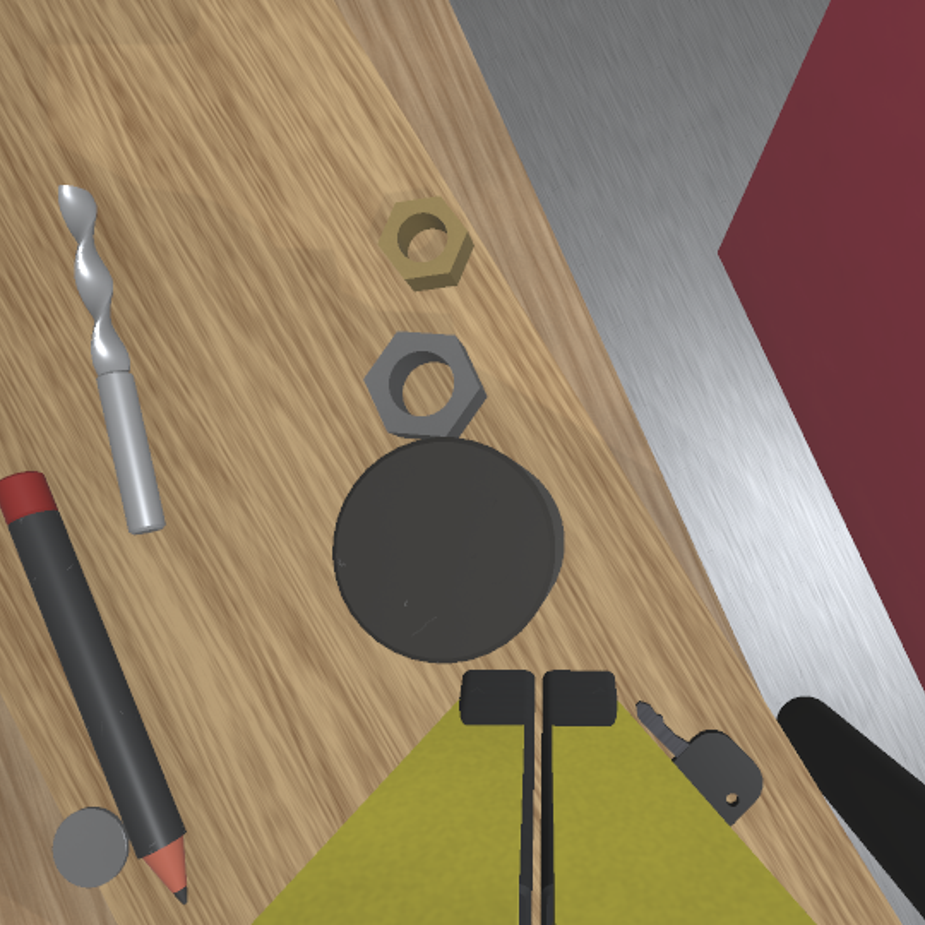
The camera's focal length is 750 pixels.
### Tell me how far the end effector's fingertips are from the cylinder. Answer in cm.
9.8 cm

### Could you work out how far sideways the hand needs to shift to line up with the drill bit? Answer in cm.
left 14.2 cm

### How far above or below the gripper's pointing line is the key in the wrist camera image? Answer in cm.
down 11.5 cm

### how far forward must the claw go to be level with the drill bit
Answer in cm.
16.7 cm

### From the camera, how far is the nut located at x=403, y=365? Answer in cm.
24.1 cm

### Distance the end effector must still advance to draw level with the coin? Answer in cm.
9.6 cm

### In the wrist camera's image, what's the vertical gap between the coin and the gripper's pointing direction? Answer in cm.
down 14.7 cm

